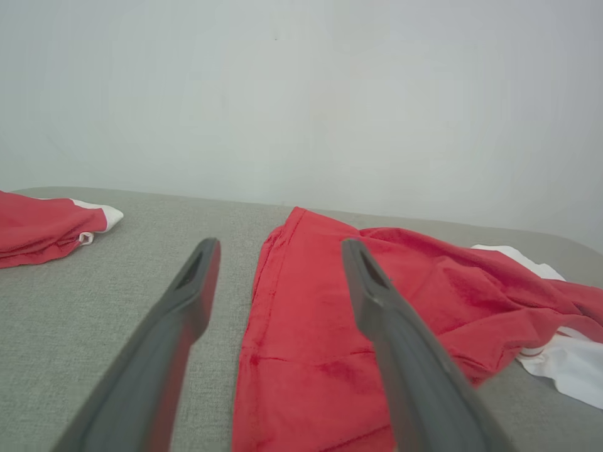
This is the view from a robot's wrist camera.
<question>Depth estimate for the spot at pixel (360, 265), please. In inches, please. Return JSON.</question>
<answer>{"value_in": 3.8}</answer>
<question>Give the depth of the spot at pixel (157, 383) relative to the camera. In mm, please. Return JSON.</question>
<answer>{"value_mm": 58}</answer>
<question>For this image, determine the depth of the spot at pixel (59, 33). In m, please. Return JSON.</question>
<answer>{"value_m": 0.474}</answer>
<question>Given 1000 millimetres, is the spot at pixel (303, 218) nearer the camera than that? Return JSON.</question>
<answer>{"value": true}</answer>
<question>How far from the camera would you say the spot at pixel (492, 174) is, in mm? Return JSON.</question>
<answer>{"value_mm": 748}</answer>
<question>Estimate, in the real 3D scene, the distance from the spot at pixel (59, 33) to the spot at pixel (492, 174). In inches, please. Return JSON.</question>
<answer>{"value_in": 36.1}</answer>
